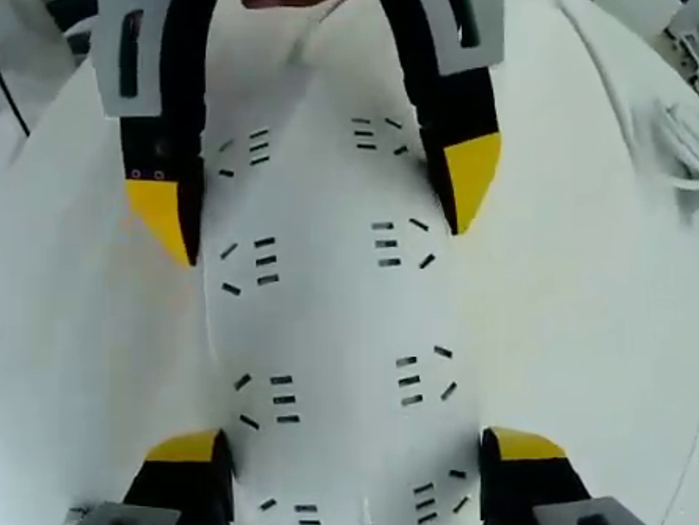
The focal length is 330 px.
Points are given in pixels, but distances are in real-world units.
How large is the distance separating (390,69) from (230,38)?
0.105 m

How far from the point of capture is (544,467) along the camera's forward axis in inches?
2.52

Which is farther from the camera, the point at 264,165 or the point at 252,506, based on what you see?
the point at 264,165

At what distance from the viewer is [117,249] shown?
13.1 centimetres

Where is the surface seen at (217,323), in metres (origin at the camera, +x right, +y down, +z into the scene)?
(-0.045, 0.020, 0.106)

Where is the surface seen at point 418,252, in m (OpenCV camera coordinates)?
(0.024, -0.004, 0.113)

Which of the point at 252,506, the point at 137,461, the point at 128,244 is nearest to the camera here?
the point at 252,506

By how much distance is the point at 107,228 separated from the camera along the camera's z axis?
0.133m

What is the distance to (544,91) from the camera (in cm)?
16.7

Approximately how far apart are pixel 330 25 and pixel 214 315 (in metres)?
0.183

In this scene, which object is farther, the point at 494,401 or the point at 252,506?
the point at 494,401

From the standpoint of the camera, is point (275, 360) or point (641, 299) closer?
point (275, 360)

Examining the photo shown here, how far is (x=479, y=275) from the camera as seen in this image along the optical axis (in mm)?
134

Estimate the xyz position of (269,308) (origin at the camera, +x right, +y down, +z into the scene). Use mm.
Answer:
(-26, 15, 104)

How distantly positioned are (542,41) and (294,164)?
23.0 centimetres

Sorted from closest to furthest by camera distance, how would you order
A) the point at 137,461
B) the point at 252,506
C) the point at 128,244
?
the point at 252,506, the point at 137,461, the point at 128,244

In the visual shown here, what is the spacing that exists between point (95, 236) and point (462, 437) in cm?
18.7

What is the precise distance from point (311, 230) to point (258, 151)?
0.140ft

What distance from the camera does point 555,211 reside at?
0.474ft

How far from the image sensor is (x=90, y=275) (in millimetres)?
127

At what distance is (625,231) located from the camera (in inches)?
5.73

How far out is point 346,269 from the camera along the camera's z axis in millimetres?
106

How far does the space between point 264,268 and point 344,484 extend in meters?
0.075
